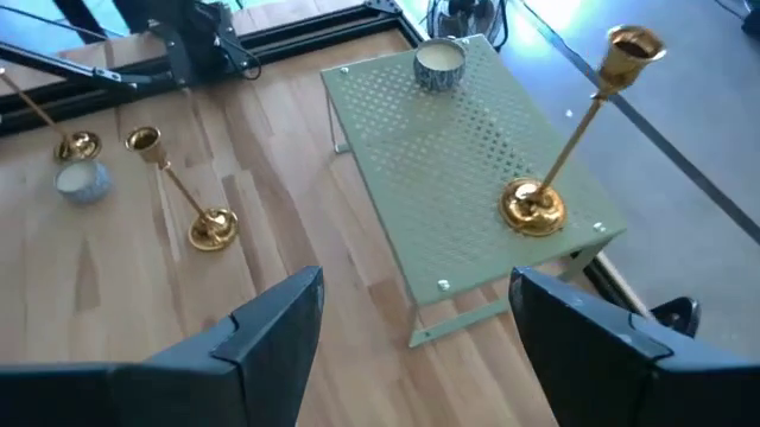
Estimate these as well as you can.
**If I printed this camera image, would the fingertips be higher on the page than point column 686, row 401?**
yes

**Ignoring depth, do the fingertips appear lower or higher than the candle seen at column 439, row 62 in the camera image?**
lower

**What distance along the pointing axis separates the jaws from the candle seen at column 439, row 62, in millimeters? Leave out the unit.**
388

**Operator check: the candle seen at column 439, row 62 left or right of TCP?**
right

